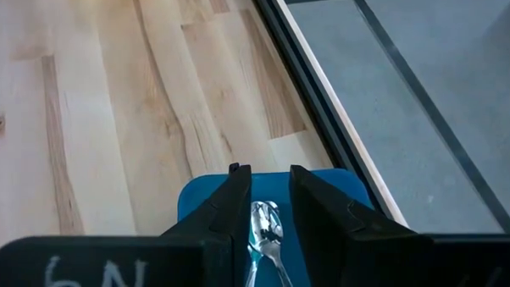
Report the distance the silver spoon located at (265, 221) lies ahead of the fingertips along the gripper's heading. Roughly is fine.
0.08 m

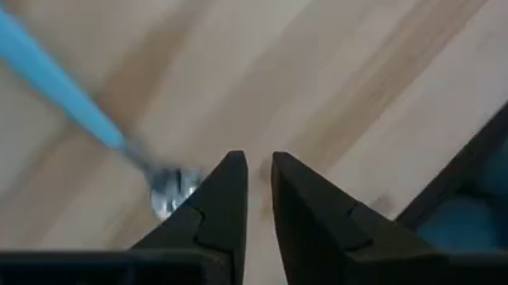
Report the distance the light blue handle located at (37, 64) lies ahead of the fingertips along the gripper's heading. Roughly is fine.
0.06 m

